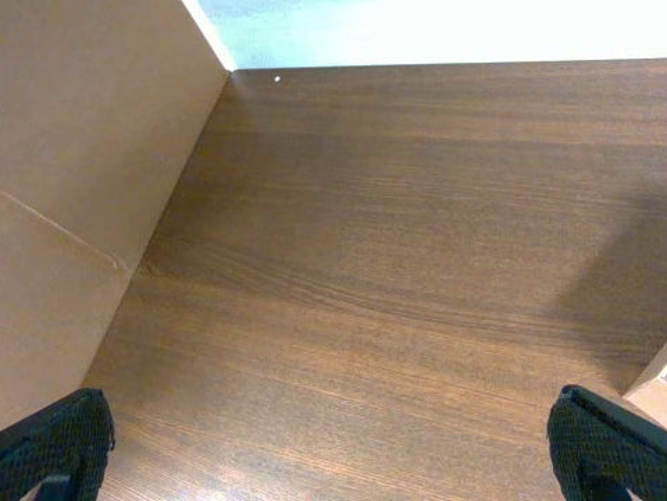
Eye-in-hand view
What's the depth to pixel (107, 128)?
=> 0.624 m or so.
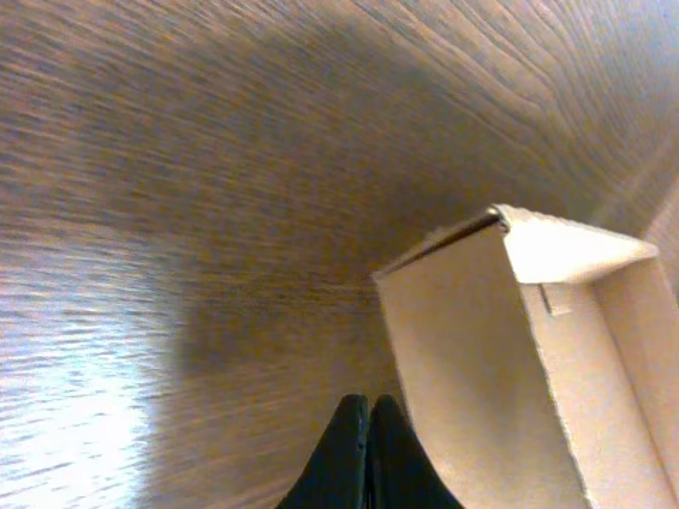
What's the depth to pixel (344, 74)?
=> 0.111 m or so.
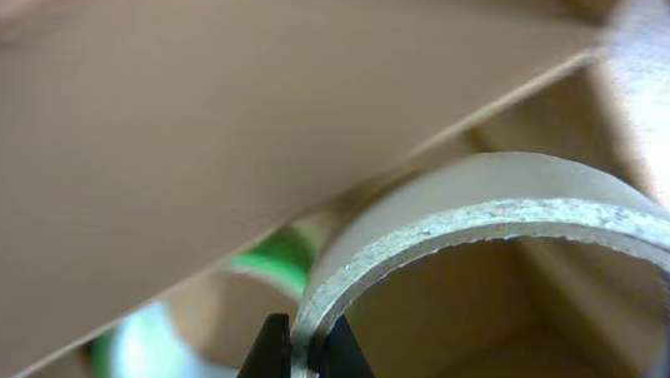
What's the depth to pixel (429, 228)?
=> 0.072 m or so.
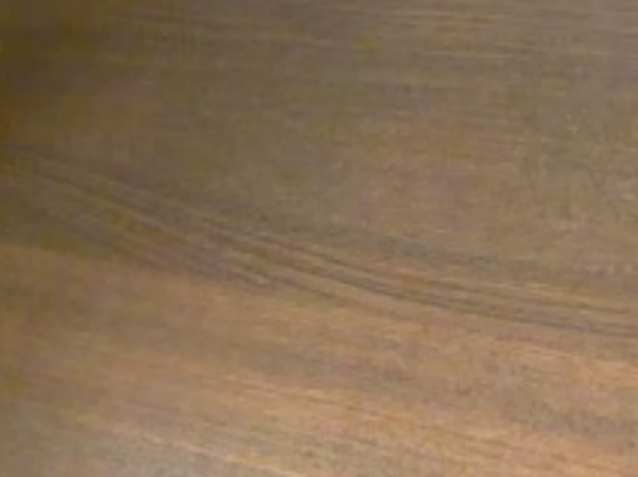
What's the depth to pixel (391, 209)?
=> 0.577 m or so.
